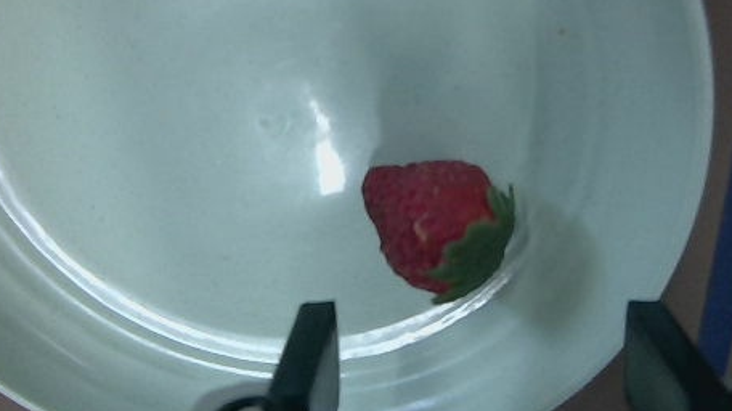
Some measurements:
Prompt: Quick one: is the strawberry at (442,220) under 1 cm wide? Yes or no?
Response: no

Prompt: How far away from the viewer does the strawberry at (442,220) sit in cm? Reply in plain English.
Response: The strawberry at (442,220) appears at a camera distance of 16.6 cm.

